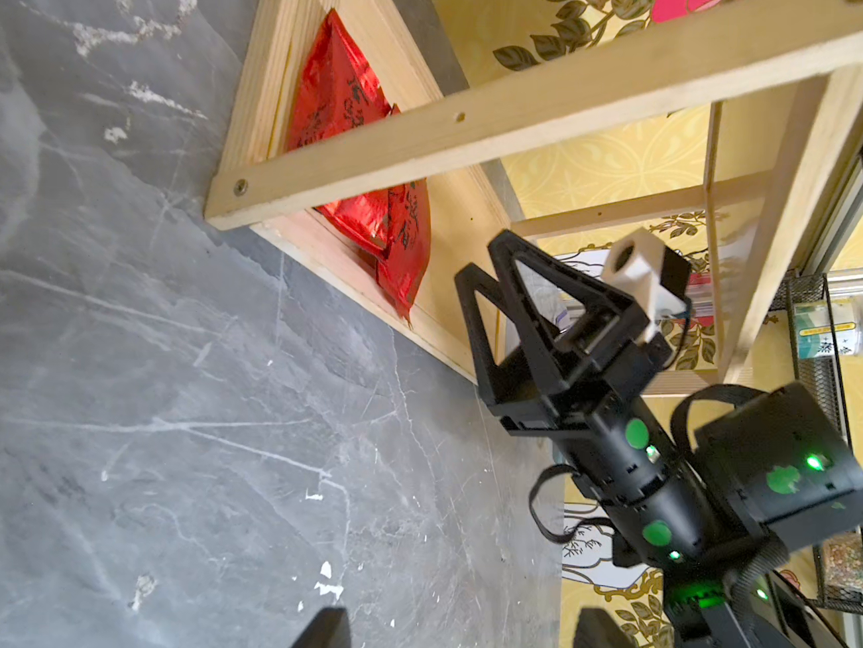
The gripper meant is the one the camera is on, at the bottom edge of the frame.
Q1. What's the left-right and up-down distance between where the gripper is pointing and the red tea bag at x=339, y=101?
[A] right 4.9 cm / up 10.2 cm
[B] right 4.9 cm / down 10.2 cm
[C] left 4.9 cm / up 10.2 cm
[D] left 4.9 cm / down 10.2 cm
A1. [C]

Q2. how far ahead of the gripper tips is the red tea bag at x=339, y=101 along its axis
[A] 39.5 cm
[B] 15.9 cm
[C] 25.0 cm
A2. [B]

